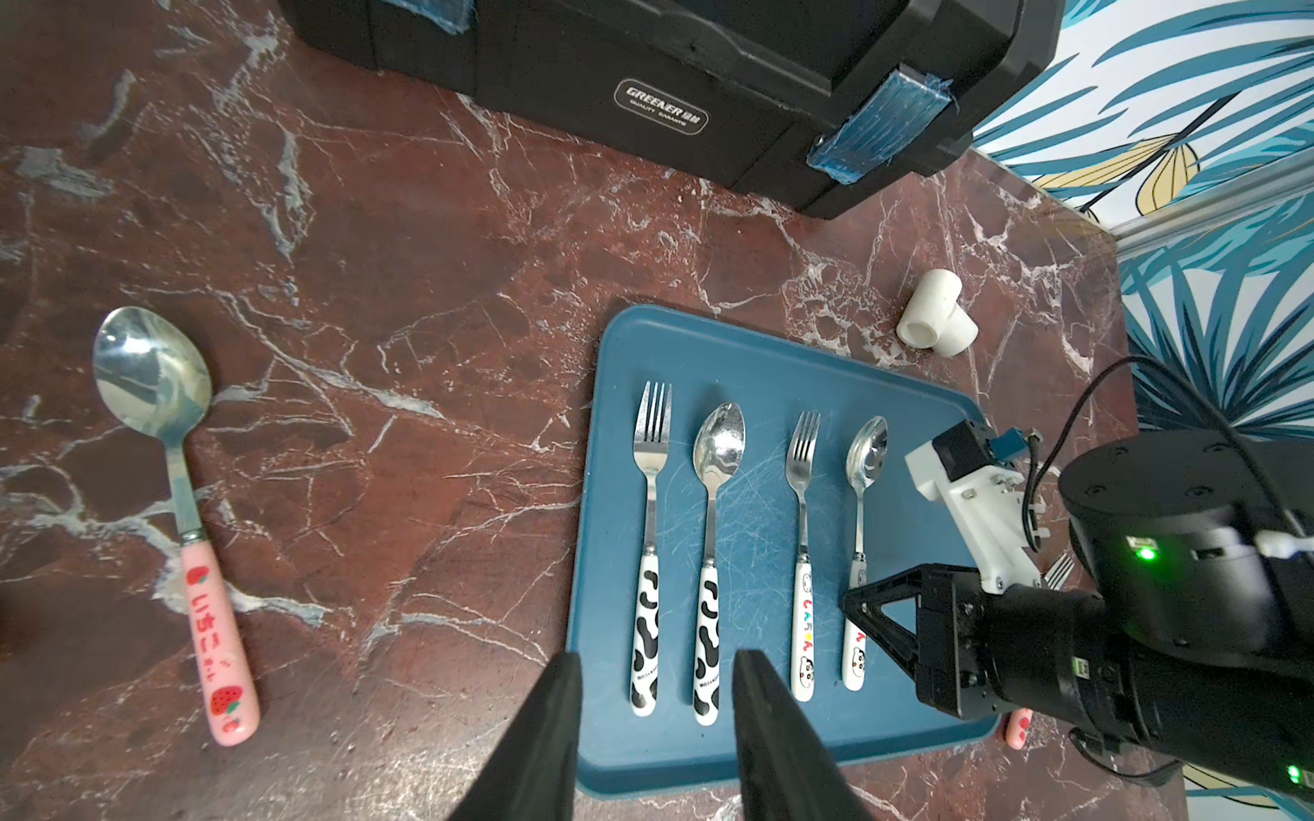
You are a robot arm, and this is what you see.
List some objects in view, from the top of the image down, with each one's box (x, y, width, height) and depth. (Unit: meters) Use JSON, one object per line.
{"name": "black plastic toolbox", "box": [279, 0, 783, 218], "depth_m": 0.265}
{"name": "white plastic pipe fitting", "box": [897, 269, 82, 87], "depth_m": 0.394}
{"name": "blue tray", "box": [567, 306, 430, 492], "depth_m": 0.325}
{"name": "spoon with pink handle", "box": [93, 307, 167, 439], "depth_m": 0.193}
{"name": "fork with cow-print handle", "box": [630, 382, 42, 334], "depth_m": 0.295}
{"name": "spoon with cow-print handle", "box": [693, 402, 52, 324], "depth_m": 0.294}
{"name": "fork with white handle", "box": [786, 411, 34, 290], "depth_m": 0.339}

